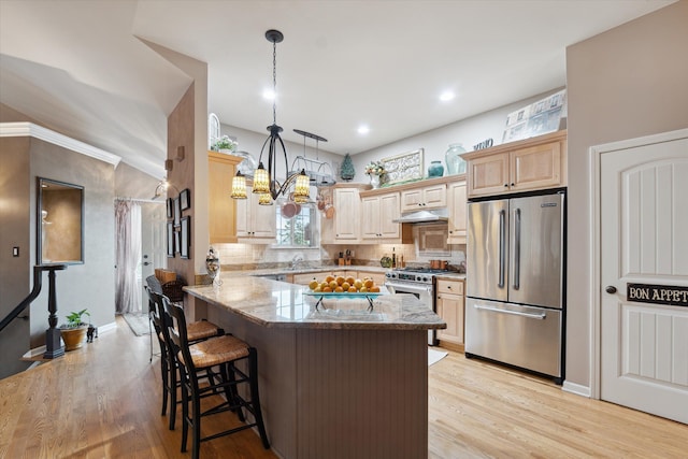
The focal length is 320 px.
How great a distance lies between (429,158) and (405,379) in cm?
387

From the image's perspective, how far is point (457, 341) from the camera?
12.6ft

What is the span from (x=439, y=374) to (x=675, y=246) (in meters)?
2.19

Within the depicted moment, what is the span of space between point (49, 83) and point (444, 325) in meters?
4.54

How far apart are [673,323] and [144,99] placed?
5276mm

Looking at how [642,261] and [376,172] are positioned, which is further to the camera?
[376,172]

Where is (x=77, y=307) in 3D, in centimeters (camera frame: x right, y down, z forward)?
(-389, 115, 468)

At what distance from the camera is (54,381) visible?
3.18m

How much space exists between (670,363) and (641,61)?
2332 millimetres

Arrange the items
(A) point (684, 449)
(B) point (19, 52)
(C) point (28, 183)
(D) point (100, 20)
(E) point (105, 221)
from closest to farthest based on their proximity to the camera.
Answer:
(A) point (684, 449)
(D) point (100, 20)
(B) point (19, 52)
(C) point (28, 183)
(E) point (105, 221)

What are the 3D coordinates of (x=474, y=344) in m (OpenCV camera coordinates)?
(1.47, 1.29, 3.60)

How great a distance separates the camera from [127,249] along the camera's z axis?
632 centimetres

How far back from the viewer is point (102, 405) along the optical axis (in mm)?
2668

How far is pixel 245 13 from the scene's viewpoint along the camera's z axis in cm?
238

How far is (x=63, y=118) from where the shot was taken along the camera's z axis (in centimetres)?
428

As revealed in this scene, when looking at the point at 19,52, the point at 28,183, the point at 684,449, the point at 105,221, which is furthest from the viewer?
the point at 105,221

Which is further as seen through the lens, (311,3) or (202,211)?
(202,211)

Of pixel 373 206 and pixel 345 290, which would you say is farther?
pixel 373 206

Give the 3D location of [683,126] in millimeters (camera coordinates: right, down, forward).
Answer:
(2488, -757, 2348)

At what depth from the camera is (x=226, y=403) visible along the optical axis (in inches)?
93.7

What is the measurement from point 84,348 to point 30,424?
2.09 m

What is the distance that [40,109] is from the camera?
4.07m

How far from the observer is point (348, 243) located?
5.57m
